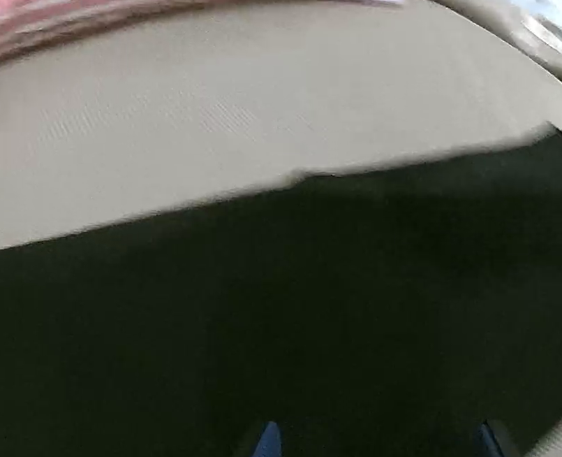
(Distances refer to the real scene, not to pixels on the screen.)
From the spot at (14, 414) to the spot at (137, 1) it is 0.382 m.
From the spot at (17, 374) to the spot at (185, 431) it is 0.086 m.
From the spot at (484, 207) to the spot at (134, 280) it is 0.218 m.
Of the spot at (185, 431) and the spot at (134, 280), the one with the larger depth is the spot at (134, 280).
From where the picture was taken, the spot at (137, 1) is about 0.379 m away.
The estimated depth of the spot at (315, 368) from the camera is 0.178 m.
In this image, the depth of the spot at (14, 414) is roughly 0.151 m.
